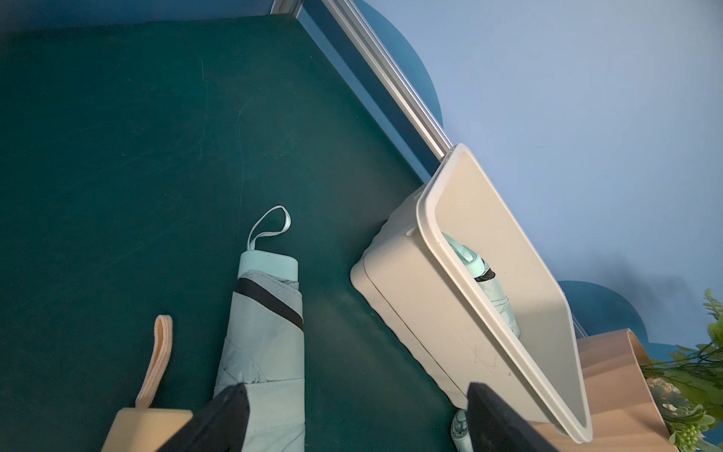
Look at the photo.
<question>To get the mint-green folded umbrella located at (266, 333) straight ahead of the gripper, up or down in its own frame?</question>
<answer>down</answer>
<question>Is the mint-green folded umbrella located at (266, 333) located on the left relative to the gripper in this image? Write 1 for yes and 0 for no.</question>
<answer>1</answer>
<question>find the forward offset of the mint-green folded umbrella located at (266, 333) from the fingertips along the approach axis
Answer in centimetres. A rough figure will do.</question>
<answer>8</answer>
